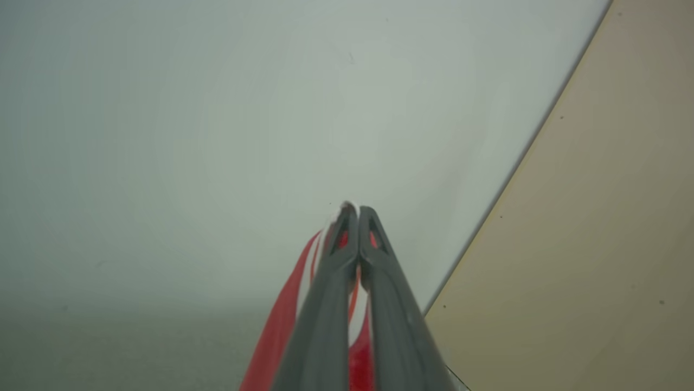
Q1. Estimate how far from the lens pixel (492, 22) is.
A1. 498 millimetres, roughly.

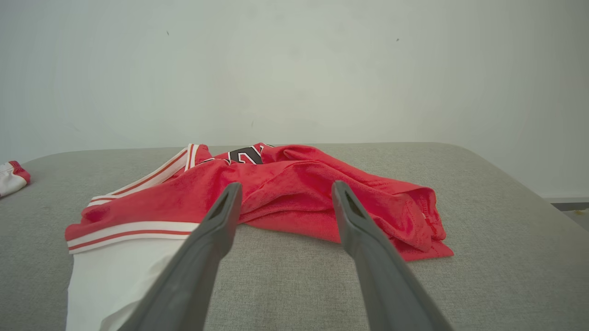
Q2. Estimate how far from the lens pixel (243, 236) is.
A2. 250 millimetres, roughly.

